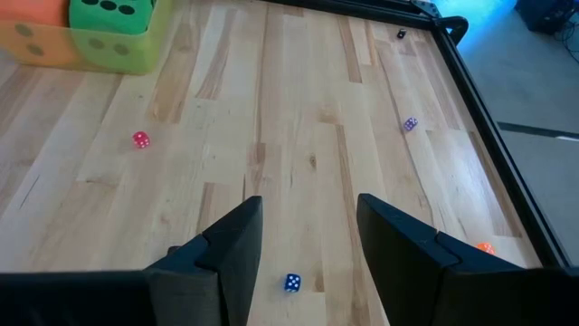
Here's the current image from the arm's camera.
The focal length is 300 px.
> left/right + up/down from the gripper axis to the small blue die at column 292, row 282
left: 0.006 m, down: 0.147 m
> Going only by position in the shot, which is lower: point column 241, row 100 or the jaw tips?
the jaw tips
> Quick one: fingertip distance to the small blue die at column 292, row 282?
0.191 m
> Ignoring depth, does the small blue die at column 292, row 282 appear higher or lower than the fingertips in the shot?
lower
